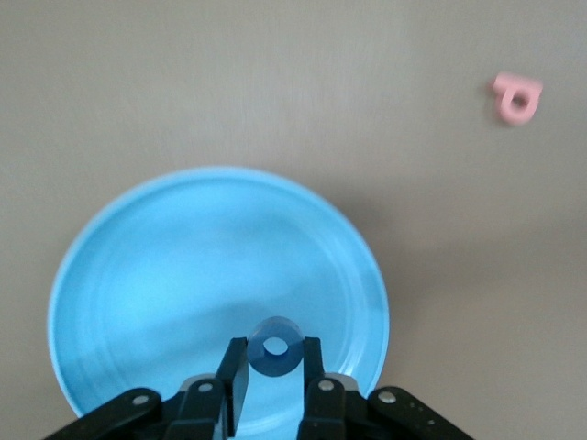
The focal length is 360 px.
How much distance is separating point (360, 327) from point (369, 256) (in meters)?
0.05

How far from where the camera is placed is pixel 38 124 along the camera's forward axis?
0.20 meters

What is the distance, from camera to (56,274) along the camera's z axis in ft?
0.72

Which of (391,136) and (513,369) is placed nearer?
(391,136)

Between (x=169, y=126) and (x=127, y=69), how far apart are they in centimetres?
3.9

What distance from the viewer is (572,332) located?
25.9cm

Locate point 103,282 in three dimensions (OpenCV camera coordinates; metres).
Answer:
(-0.116, 0.035, 0.211)

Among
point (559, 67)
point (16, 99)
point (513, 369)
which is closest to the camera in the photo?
point (16, 99)

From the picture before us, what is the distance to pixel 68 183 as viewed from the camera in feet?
0.69

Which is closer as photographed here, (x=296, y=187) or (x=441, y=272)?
(x=296, y=187)

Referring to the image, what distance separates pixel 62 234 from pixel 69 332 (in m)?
0.06

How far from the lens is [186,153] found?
8.45 inches

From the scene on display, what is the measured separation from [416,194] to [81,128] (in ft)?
0.69

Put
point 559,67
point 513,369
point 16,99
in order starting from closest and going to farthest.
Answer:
point 16,99 → point 559,67 → point 513,369

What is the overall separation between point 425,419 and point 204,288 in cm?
15.5

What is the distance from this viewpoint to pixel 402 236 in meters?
0.24

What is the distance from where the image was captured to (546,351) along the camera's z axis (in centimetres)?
25.9

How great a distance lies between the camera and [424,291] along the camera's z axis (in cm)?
24.4

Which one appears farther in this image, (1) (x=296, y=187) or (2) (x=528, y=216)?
(2) (x=528, y=216)

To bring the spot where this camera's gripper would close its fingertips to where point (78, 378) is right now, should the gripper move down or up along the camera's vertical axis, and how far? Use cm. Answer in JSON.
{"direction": "down", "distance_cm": 2.9}

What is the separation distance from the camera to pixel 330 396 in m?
0.11

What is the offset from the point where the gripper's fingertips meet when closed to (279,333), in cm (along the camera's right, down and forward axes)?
(0.3, -1.8, -2.0)

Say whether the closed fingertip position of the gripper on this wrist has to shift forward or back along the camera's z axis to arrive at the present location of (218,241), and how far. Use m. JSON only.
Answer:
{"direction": "forward", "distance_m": 0.054}

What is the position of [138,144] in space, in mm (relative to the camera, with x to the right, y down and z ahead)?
(-94, -48, 211)

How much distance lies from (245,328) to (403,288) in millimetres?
109

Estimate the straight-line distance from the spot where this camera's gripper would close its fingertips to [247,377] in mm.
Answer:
15

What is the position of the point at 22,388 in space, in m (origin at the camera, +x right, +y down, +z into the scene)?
(-0.177, 0.106, 0.229)
